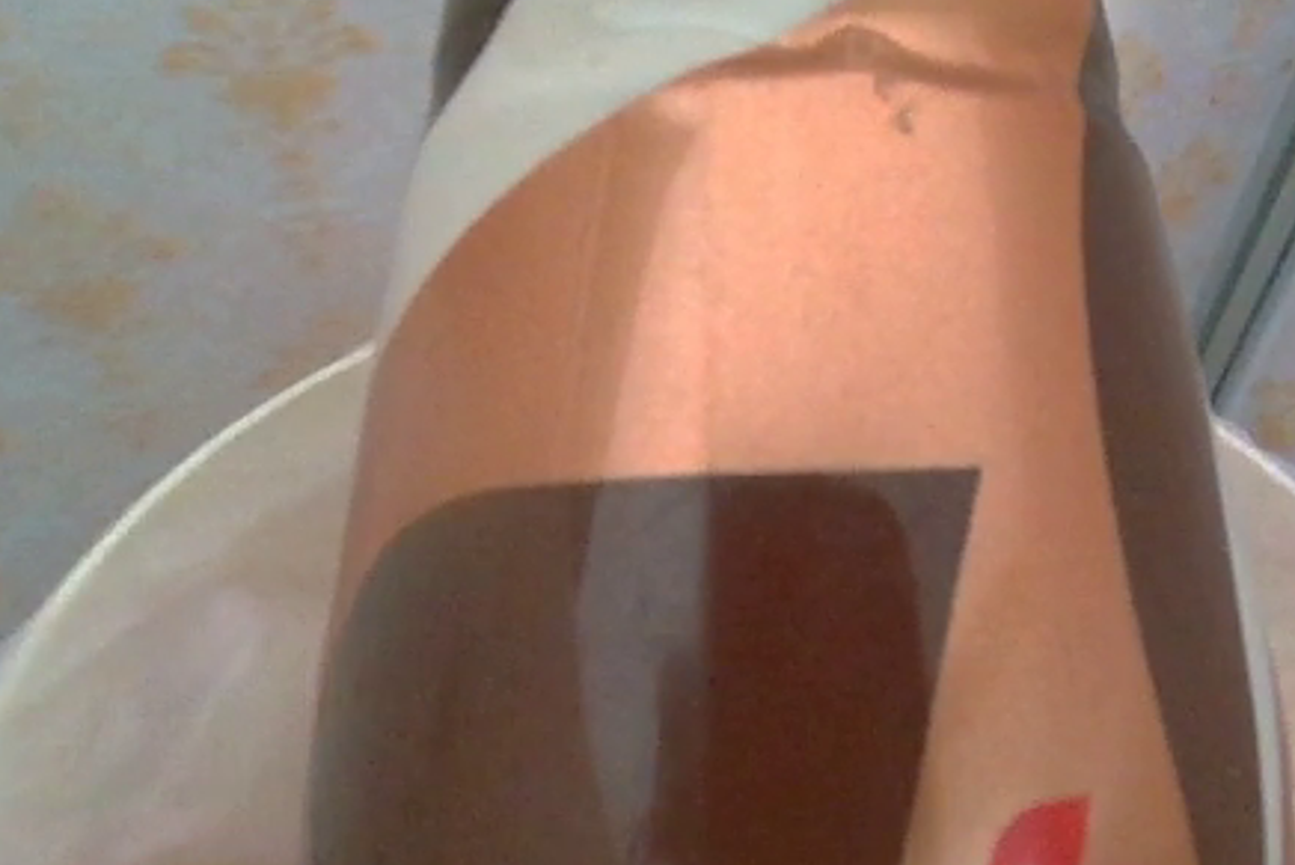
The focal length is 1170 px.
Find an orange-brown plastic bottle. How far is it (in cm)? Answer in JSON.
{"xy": [770, 554], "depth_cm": 5.4}
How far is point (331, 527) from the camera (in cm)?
24.9
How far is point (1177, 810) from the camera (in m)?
0.056
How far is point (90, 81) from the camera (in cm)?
33.5
